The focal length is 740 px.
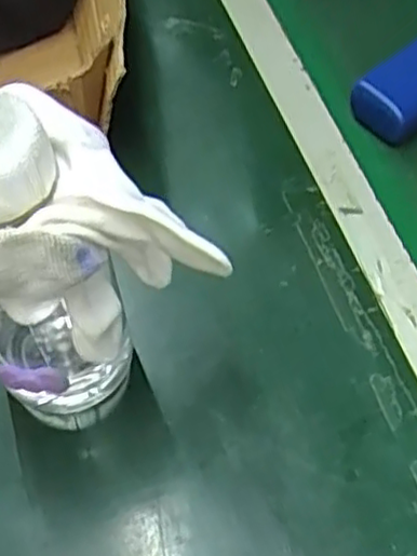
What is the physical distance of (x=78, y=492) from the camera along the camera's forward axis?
34.3cm

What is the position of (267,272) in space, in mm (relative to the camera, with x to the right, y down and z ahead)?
(31, -2, 391)

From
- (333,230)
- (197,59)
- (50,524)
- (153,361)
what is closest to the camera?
(50,524)

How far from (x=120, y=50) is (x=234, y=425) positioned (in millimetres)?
221

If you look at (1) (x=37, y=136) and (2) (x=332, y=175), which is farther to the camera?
(2) (x=332, y=175)

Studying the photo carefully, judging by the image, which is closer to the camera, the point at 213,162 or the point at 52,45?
the point at 213,162

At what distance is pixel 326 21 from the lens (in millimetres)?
565

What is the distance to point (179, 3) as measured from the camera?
1.695 ft

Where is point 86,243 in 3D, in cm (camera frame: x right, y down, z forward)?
(-4.0, -1.1, 25.6)

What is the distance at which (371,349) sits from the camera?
363 millimetres

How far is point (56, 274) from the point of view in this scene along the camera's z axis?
25.0 cm

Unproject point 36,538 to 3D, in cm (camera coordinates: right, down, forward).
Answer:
(-7.7, 11.5, 32.3)

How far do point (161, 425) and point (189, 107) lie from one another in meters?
0.207

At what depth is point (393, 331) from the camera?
1.216 feet

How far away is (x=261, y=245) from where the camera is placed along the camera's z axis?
1.317 ft

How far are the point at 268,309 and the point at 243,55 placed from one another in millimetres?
197

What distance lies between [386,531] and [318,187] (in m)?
0.200

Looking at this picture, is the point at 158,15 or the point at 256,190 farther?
the point at 158,15

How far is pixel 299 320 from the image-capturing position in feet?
1.230

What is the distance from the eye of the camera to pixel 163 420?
356 mm

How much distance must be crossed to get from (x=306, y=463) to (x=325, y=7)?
1.214 ft

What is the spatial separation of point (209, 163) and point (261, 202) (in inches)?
1.62

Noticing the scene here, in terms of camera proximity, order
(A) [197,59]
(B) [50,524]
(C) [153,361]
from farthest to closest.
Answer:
(A) [197,59], (C) [153,361], (B) [50,524]
